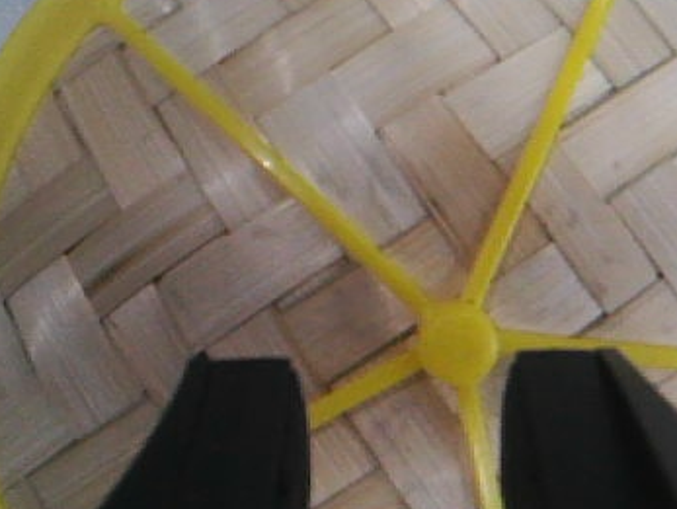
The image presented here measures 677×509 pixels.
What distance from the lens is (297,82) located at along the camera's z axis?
184mm

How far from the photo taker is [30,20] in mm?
199

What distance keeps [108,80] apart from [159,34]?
0.014 metres

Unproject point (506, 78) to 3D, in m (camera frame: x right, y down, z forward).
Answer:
(0.032, -0.033, 0.180)

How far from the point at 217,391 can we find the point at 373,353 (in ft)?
0.245

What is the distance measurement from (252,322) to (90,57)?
0.064 metres

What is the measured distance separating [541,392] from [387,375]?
0.072 m

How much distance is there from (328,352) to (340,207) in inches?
1.04

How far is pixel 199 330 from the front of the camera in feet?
0.601

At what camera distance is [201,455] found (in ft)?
0.310

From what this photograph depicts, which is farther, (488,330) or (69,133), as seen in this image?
(69,133)

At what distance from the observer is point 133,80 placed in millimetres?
191

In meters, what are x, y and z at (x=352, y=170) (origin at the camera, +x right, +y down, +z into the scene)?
(0.003, -0.016, 0.179)

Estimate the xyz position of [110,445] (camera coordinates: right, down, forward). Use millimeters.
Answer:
(-43, 36, 190)

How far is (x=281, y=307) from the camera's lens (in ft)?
0.589

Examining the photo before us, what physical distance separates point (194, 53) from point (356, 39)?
32mm

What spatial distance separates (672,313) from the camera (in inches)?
6.99

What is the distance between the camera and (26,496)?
196mm

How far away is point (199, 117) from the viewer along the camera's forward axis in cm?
18.7

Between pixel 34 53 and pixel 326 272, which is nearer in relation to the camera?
pixel 326 272
